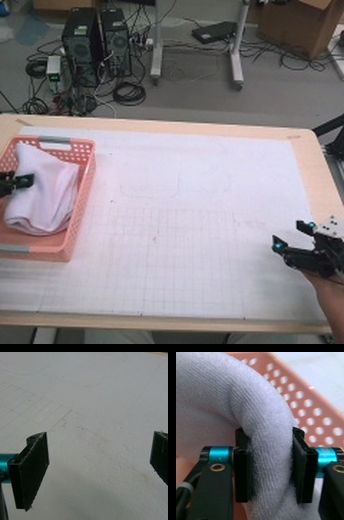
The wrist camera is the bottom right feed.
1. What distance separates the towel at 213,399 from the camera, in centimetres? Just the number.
9.1
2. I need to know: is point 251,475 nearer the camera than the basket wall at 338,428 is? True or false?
True.
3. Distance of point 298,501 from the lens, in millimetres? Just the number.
83
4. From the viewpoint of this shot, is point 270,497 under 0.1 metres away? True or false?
True.
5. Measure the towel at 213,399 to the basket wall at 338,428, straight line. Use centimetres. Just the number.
14.2
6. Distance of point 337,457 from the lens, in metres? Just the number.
0.082
